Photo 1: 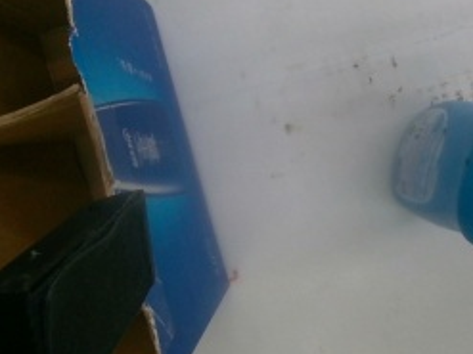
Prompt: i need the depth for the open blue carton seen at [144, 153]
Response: 25.2 centimeters

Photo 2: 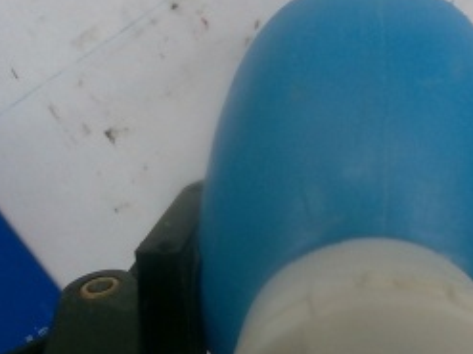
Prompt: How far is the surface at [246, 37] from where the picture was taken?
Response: 21.1 centimeters

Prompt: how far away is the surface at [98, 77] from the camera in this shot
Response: 23.1 centimeters

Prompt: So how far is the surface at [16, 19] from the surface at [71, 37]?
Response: 2.9 centimeters

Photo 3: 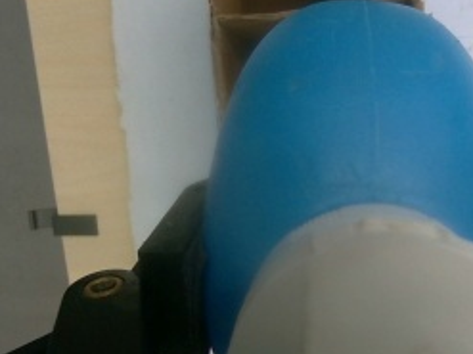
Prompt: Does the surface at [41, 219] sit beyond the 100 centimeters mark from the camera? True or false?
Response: False

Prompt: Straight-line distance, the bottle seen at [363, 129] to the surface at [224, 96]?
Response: 14.3 centimeters

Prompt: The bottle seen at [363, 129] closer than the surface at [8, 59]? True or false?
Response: True

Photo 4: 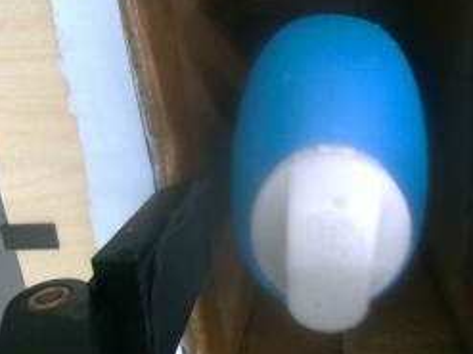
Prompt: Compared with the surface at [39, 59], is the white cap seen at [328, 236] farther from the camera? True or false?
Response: False

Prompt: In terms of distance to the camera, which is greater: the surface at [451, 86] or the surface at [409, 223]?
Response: The surface at [451, 86]

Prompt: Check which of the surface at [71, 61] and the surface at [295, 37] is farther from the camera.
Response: The surface at [71, 61]

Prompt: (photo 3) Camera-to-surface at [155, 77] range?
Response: 38.4 centimeters

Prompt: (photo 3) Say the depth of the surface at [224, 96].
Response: 20.8 centimeters

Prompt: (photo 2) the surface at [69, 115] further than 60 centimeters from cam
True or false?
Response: False

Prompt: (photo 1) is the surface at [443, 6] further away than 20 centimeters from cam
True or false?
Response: True

